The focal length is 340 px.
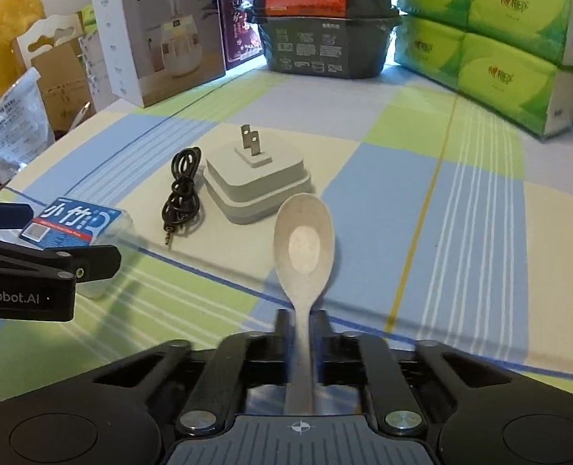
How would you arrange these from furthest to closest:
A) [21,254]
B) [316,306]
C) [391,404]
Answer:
[316,306]
[21,254]
[391,404]

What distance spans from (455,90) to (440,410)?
424mm

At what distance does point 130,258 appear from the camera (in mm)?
212

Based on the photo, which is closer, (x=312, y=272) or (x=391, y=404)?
(x=391, y=404)

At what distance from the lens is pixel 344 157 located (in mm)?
278

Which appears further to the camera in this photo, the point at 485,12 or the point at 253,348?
the point at 485,12

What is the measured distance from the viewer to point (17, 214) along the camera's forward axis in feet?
0.65

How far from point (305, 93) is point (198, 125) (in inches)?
5.23

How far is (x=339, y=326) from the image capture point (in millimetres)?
166

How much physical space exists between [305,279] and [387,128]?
0.667 feet

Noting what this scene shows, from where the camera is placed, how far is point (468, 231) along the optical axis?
20.6 cm

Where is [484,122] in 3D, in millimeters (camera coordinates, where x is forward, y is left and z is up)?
(321, -212, 119)

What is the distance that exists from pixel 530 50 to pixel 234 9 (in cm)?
39.1

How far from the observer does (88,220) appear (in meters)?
0.20

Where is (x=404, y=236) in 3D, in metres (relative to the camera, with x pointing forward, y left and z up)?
(0.208, -0.073, -0.002)

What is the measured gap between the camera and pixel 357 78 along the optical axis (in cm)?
41.8

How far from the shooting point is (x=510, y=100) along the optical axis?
0.30 m

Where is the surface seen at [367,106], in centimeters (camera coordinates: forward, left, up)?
(35.2, -8.6, 13.5)

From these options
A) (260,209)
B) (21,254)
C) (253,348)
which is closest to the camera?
(253,348)

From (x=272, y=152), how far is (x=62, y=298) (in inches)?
6.45

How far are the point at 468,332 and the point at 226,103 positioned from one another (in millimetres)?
344

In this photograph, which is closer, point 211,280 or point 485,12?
point 211,280

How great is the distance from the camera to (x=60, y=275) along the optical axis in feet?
0.39
